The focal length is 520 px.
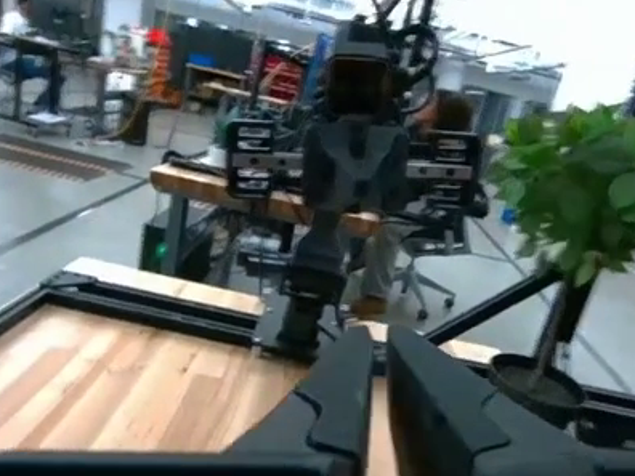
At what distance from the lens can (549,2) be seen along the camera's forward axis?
4.69 metres

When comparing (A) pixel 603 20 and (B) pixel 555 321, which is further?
(A) pixel 603 20

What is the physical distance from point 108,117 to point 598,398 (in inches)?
234.54

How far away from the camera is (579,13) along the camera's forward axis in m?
4.64

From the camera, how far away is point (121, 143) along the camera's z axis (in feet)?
19.72

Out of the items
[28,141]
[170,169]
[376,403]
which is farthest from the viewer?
[28,141]

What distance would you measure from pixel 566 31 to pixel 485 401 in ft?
18.03

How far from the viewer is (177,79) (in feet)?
18.19

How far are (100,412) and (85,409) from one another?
0.054ft

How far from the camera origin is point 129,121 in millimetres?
5850

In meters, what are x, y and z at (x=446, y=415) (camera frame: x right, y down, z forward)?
(0.017, 0.023, 0.065)

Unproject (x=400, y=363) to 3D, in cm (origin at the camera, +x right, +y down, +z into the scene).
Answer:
(1.4, 2.1, 8.7)

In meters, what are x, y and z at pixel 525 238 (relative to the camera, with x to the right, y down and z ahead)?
(0.228, 0.000, 0.560)

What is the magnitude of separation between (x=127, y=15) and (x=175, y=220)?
14.127 feet

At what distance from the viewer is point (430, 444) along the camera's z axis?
7.0 cm

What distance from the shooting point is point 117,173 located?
5076mm

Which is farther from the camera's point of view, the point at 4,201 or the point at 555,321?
the point at 4,201

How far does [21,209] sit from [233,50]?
268.0cm

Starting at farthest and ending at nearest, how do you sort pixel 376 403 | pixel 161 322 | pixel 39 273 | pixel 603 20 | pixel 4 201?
1. pixel 603 20
2. pixel 4 201
3. pixel 39 273
4. pixel 161 322
5. pixel 376 403

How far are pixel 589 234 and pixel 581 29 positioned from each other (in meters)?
5.03

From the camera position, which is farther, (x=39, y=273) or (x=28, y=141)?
(x=28, y=141)

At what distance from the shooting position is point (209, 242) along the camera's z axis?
259.3 cm

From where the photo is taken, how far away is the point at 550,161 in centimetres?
51.0
